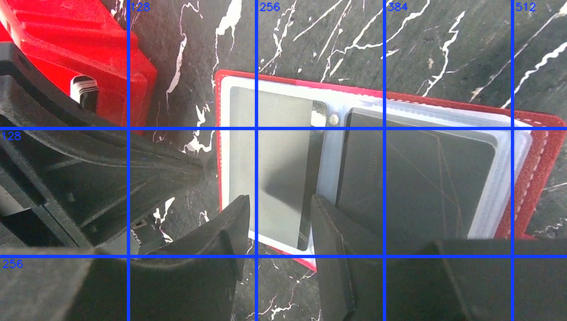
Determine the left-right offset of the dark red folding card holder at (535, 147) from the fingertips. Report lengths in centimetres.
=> 8.4 cm right
